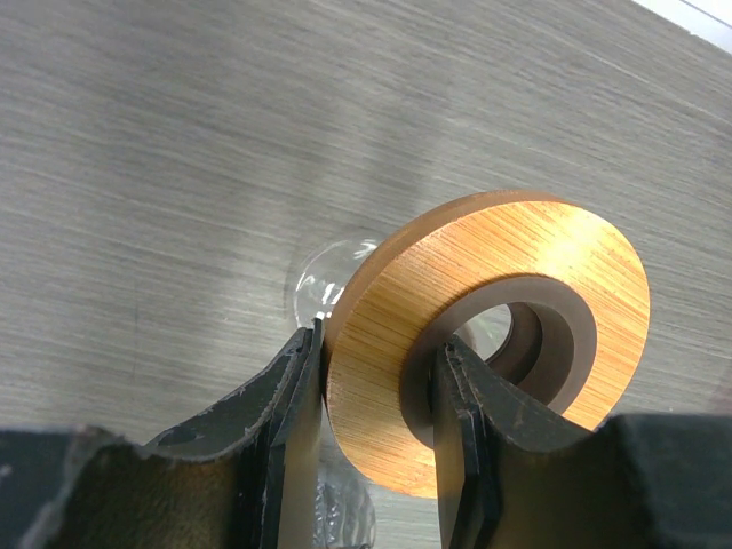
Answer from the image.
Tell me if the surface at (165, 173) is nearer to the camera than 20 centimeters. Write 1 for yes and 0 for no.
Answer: 0
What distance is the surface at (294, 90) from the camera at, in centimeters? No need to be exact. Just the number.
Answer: 28
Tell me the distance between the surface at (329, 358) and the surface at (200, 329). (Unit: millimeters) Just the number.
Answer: 200
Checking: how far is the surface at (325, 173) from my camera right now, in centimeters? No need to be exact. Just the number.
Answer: 30
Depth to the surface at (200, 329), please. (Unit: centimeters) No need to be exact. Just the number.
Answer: 30
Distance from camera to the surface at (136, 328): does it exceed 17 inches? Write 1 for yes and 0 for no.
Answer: 0
